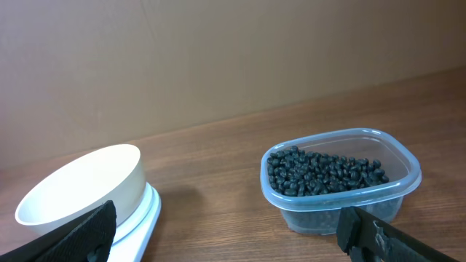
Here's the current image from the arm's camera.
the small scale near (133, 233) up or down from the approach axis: down
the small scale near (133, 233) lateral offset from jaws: left: 13 centimeters
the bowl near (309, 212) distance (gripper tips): 17 centimeters
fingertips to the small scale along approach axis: 16 centimeters
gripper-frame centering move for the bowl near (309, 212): right: 8 centimeters; down: 10 centimeters
